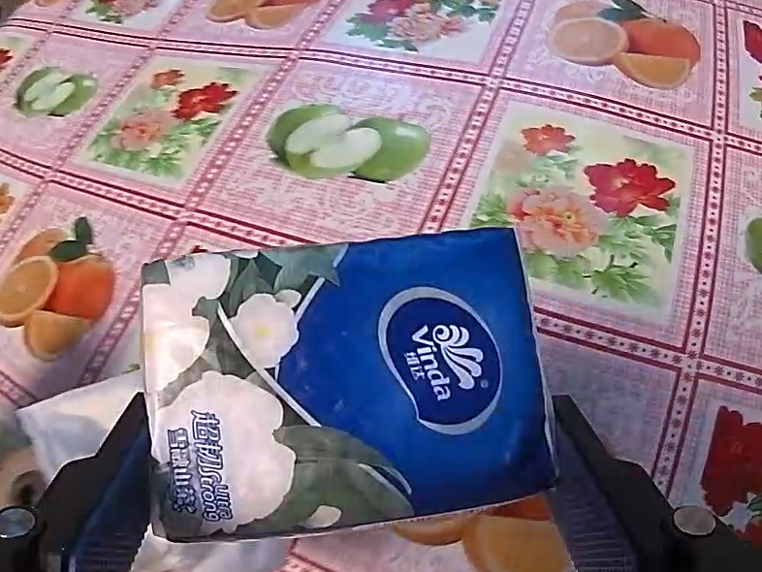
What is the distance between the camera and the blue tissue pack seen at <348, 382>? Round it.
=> 10 cm
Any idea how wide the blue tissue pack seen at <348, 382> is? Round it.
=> 5 cm
